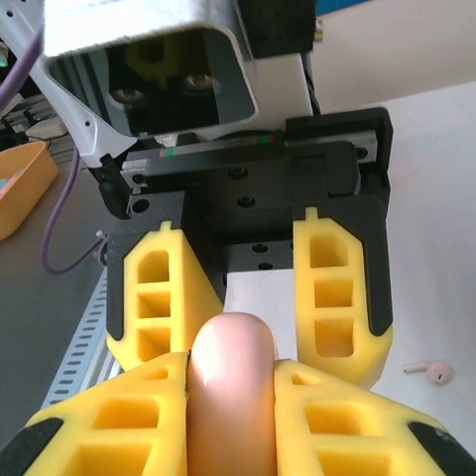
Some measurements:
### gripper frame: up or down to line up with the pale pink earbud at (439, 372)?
down

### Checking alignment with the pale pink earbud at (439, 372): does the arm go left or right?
right

